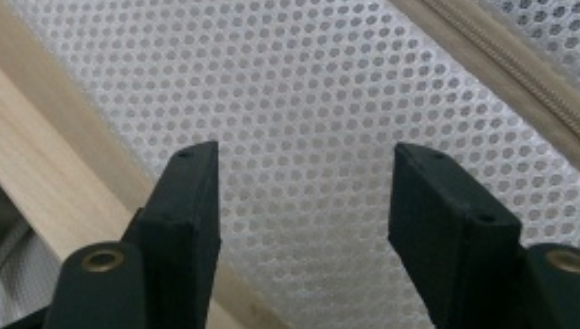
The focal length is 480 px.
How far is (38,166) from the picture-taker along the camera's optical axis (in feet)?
0.478

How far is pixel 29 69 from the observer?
0.160 metres

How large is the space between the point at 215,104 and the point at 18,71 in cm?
7.1

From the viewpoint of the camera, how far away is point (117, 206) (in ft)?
0.464

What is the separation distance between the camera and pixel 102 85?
158 millimetres

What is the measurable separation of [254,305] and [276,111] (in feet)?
0.193

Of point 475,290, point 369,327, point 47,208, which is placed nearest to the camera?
point 475,290

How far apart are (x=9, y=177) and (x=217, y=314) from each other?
3.06 inches

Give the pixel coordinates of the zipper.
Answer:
(528, 85)

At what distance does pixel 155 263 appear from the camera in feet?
0.232

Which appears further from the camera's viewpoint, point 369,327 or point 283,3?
point 283,3

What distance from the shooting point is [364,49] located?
0.157 m

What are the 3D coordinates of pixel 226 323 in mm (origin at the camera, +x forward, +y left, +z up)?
(132, 18, -44)

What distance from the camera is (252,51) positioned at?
0.158 metres

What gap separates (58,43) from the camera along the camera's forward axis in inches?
6.46

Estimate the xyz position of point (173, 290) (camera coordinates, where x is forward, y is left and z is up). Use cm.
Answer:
(7.1, 1.8, -1.9)

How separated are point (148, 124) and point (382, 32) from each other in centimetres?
8.2

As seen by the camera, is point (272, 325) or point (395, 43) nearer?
point (272, 325)
